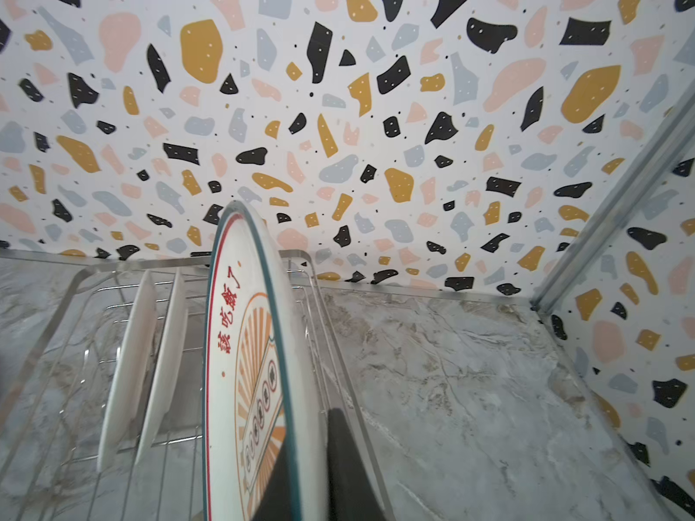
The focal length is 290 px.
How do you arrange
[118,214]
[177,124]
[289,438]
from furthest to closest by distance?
1. [118,214]
2. [177,124]
3. [289,438]

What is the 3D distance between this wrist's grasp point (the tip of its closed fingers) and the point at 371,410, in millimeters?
331

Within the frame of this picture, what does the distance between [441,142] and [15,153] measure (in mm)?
653

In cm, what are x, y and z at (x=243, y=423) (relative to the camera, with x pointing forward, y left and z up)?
(16.3, 6.0, -8.8)

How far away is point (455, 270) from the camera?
590mm

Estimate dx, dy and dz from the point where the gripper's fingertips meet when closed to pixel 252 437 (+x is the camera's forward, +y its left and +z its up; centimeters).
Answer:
(5.4, 3.9, -3.7)

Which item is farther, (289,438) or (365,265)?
(365,265)

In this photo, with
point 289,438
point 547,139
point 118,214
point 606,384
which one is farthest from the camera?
point 606,384

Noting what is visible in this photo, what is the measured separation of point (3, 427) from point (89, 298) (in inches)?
7.22

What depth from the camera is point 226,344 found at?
194mm

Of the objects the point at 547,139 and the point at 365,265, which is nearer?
the point at 547,139

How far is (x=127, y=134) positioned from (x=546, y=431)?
0.705m

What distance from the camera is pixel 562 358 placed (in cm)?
51.4

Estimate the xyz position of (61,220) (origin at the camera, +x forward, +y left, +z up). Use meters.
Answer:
(0.476, 0.518, 0.067)

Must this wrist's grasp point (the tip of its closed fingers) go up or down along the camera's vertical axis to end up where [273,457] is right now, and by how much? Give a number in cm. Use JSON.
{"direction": "down", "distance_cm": 2.9}

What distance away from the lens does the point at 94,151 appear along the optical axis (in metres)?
0.412

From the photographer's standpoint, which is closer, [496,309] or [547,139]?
[547,139]

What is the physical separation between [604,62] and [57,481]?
2.533 feet

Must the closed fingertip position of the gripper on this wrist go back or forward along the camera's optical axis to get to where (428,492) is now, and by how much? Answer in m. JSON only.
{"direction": "forward", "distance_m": 0.244}

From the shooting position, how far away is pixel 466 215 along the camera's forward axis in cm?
51.8

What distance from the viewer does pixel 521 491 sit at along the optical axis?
0.358 meters

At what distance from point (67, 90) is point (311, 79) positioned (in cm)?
33.6

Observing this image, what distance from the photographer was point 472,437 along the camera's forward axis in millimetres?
392

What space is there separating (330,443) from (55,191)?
2.066 ft

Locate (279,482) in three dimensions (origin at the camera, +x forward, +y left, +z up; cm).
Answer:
(6.3, 1.5, -4.6)

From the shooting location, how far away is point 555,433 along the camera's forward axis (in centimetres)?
41.7

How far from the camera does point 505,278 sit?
0.606m
